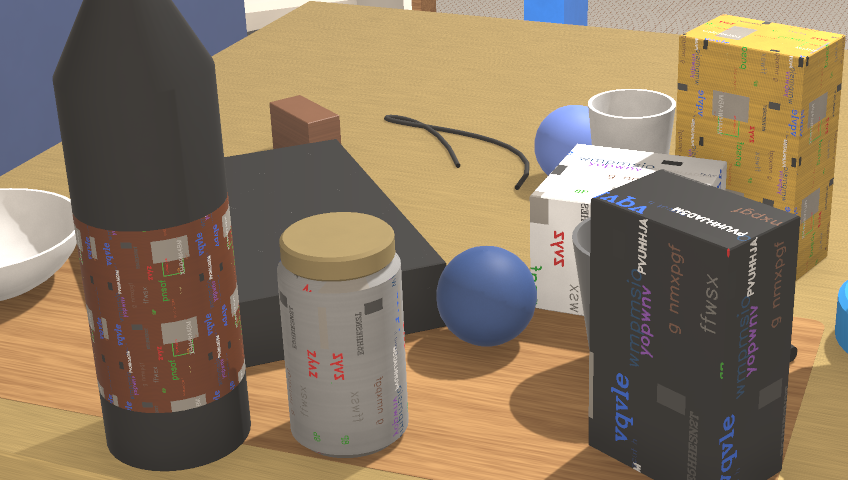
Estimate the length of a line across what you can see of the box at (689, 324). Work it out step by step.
Real size ≈ 11.1 cm
Edge pixels: (590, 322), (791, 328)
Apparent size = sqrt((791 - 590)^2 + (328 - 322)^2) = 201 px
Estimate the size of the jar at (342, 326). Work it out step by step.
Real size ≈ 14.4 cm
Edge pixels: (334, 212), (352, 457)
Apparent size = sqrt((352 - 334)^2 + (457 - 212)^2) = 246 px
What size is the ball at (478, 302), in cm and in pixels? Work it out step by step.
Real size ≈ 6.5 cm
Edge pixels: (451, 331), (521, 260)
Apparent size = sqrt((521 - 451)^2 + (331 - 260)^2) = 100 px
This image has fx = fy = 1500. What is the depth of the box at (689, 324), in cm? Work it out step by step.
Depth = focal length * real size / apparent size = 1500 * 11.1 / 201 = 82.8 cm
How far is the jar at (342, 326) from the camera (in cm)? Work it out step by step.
Depth = focal length * real size / apparent size = 1500 * 14.4 / 246 = 87.8 cm
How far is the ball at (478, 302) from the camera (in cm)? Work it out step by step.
Depth = focal length * real size / apparent size = 1500 * 6.5 / 100 = 97.5 cm
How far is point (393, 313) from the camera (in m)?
0.860
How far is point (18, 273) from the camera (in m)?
1.050
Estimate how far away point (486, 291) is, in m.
0.965
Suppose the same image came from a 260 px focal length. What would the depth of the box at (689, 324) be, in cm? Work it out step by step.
Depth = focal length * real size / apparent size = 260 * 11.1 / 201 = 14.4 cm
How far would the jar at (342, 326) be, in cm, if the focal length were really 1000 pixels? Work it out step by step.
Depth = focal length * real size / apparent size = 1000 * 14.4 / 246 = 58.5 cm
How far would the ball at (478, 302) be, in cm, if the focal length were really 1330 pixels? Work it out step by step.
Depth = focal length * real size / apparent size = 1330 * 6.5 / 100 = 86.5 cm
